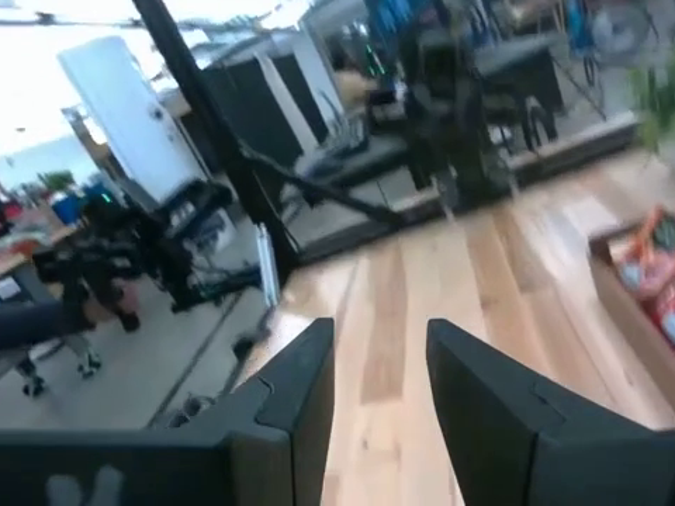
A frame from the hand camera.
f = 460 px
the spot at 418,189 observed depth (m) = 1.11
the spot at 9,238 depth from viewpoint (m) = 3.60
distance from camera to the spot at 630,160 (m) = 0.65
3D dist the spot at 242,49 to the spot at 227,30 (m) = 0.23
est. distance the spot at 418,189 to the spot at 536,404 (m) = 1.07
